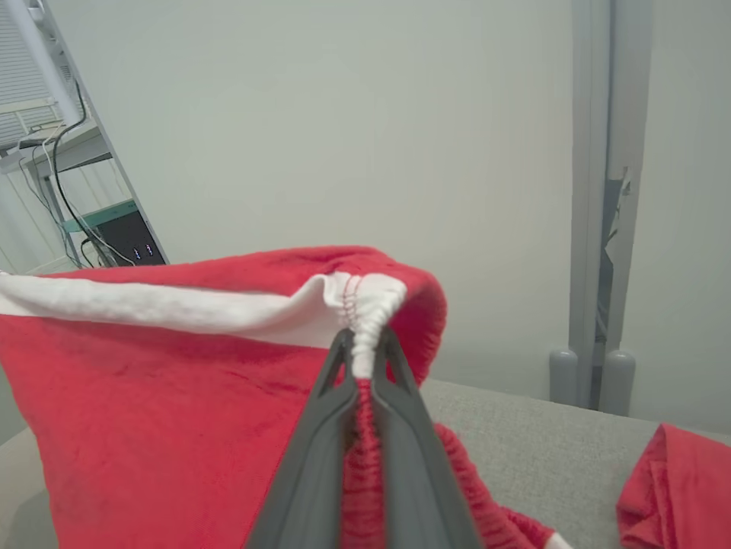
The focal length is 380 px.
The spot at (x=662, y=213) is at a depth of 16.5 inches.
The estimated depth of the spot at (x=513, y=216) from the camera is 19.5 inches.
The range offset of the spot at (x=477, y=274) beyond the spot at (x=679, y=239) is 5.2 inches.
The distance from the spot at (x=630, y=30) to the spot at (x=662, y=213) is 7.5 inches.
